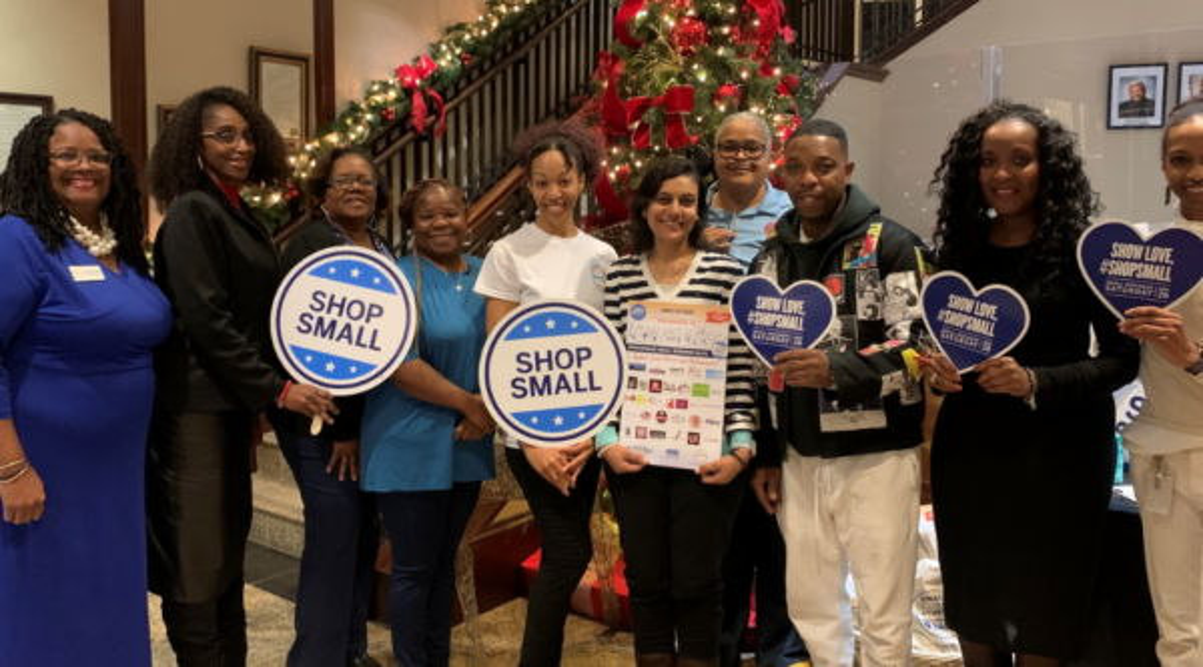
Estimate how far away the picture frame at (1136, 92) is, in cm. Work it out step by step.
Opposite edges: (1136, 64), (1136, 128)
Actual size ~ 27.2 cm
Size in pixels = 128 - 64 = 64 px
Focal length ~ 840 px
Distance = focal length * actual size / size in pixels = 840 * 27.2 / 64 = 357.0 cm
